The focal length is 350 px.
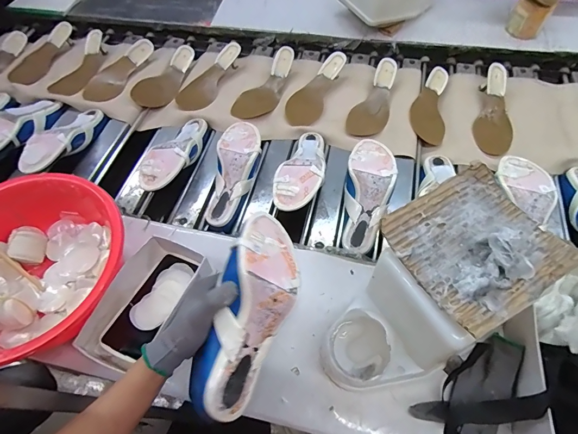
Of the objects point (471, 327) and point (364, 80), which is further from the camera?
point (364, 80)

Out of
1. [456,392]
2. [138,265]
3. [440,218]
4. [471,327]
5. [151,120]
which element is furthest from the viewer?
[151,120]

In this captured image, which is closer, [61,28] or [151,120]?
[151,120]

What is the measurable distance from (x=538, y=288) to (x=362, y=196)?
12.36 inches

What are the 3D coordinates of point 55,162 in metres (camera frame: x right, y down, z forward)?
(-0.497, -0.115, 0.735)

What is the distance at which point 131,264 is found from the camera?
53.4 centimetres

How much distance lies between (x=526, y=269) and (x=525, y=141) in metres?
0.500

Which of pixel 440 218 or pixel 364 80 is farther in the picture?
pixel 364 80

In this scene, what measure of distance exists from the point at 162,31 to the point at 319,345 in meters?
1.007

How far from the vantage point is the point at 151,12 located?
106.3 cm

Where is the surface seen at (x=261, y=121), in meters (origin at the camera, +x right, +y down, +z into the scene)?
(-0.065, -0.226, 0.815)

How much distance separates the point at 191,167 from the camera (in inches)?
29.42

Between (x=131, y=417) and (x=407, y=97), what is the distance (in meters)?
0.803

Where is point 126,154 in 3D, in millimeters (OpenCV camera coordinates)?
(-382, -146, 814)

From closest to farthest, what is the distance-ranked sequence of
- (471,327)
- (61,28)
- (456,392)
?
(471,327) < (456,392) < (61,28)

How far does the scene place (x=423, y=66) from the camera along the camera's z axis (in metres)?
0.900

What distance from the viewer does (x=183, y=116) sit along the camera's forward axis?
829 millimetres

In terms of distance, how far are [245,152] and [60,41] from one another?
788mm

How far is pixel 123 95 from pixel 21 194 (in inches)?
17.00

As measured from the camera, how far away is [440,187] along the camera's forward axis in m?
0.430

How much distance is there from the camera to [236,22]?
3.251ft

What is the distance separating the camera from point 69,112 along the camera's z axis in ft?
2.840

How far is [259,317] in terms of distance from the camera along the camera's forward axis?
0.382 meters
